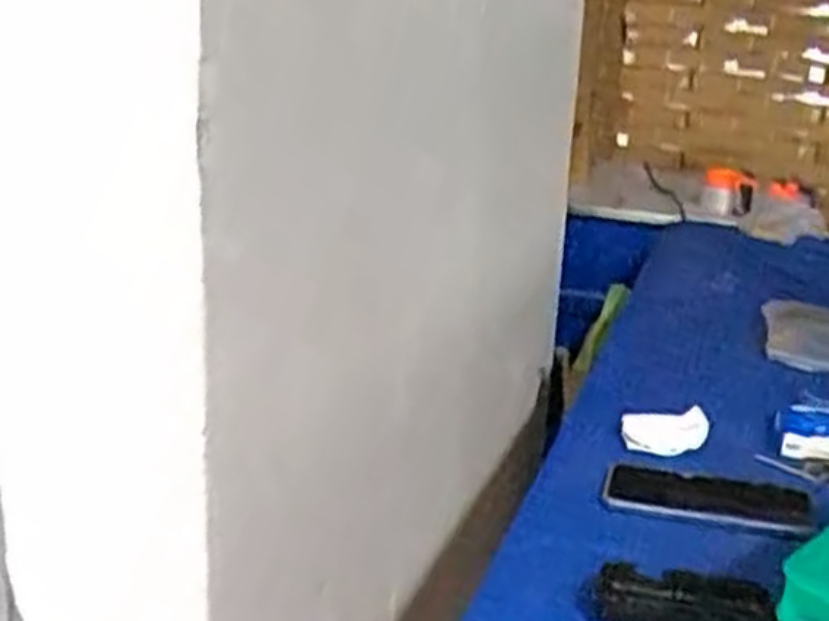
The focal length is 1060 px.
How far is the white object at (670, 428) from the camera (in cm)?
95.3
